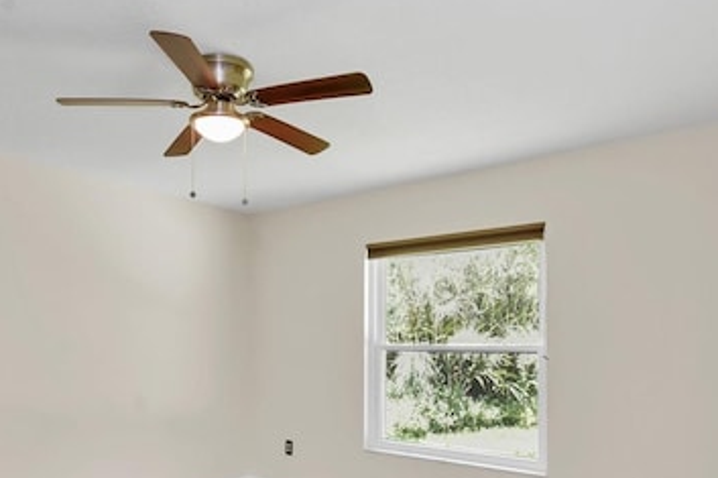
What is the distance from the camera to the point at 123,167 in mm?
3970

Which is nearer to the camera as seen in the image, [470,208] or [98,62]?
[98,62]

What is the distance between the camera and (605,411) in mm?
3625

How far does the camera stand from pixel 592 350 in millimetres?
3731

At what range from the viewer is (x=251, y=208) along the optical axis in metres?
5.27

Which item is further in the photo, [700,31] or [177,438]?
[177,438]

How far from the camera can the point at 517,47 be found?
8.43 feet

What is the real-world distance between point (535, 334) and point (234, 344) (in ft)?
8.05

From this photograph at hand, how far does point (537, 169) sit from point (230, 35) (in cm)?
235

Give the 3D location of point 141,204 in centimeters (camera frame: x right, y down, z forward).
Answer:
(-162, -25, 451)

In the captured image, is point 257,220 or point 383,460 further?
point 257,220

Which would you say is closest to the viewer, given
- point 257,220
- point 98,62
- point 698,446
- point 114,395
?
point 98,62

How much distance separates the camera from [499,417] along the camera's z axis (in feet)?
13.5

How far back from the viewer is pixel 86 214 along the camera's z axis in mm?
4108

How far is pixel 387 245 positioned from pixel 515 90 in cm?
186

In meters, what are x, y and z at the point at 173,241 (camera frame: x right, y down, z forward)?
(-1.45, 0.02, 4.73)

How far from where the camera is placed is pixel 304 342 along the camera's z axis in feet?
16.3

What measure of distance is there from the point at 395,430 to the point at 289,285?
1454 millimetres

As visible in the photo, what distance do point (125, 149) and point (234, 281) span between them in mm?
1902

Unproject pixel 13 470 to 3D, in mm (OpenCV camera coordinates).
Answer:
(-2122, 1415, 3472)

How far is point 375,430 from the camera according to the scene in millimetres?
4620

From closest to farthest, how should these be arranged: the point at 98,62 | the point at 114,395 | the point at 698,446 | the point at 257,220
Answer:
the point at 98,62
the point at 698,446
the point at 114,395
the point at 257,220

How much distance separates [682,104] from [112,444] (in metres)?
3.92
